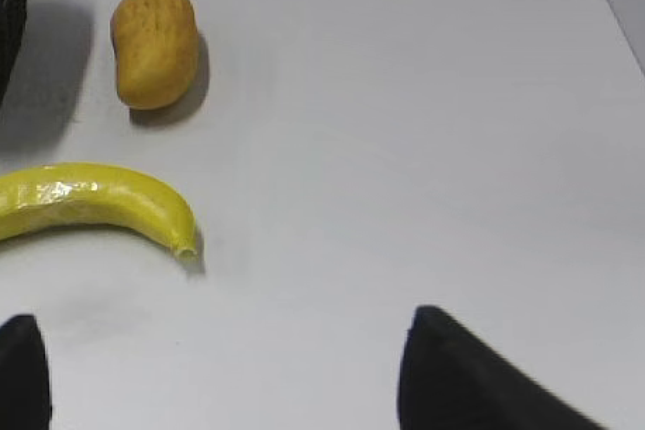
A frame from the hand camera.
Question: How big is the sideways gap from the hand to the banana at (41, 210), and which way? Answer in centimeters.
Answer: 9.7 centimeters left

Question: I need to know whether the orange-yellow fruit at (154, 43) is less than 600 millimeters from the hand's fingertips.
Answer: Yep

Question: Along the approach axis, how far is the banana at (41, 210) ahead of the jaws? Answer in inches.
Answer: 9.7 inches

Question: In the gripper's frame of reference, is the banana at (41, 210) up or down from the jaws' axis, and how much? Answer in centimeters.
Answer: 7.5 centimeters down

